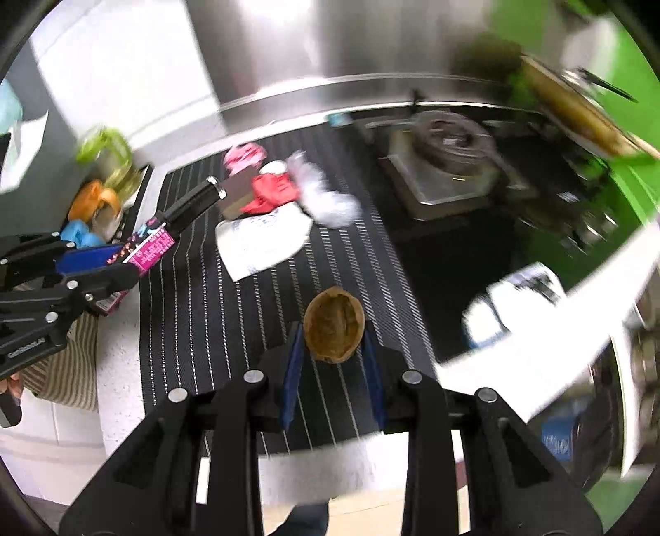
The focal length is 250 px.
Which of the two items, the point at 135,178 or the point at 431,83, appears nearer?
the point at 135,178

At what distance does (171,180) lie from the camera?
1.169ft

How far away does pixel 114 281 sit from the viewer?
11.1 centimetres

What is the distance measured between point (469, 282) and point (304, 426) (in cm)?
20.6

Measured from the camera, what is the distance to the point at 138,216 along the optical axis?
0.33 meters

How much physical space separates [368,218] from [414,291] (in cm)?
9.7

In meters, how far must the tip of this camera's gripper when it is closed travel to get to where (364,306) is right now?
0.11

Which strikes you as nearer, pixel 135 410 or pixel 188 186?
pixel 135 410

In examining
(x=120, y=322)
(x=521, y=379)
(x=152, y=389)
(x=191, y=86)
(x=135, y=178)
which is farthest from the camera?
(x=135, y=178)

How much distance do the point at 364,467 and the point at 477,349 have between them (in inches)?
5.80

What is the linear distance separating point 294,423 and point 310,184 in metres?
0.23

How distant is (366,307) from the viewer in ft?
0.76

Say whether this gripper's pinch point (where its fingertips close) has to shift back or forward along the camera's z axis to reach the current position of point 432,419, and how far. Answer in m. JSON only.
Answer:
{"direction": "back", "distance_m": 0.072}

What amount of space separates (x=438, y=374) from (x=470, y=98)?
0.57 meters

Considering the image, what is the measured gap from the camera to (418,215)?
0.26 m

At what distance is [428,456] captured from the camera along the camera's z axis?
4.5 centimetres

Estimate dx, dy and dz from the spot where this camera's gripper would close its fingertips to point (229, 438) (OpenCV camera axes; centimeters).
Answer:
(-2.7, 0.8, -7.8)

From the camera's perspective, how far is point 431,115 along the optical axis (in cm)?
30.8

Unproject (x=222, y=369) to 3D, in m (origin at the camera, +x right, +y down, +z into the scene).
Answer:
(-0.102, 0.097, 0.212)

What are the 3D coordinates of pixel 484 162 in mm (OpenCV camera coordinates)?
(204, -139, 270)

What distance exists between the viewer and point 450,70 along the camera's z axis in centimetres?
35.9

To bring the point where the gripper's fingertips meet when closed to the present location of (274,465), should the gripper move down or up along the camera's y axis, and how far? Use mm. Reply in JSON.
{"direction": "down", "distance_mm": 137}

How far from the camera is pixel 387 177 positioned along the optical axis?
0.988 feet

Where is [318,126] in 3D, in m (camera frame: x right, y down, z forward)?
(-0.020, -0.238, 0.382)

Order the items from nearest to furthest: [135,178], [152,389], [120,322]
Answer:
[152,389] < [120,322] < [135,178]

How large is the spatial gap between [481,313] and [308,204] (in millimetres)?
204
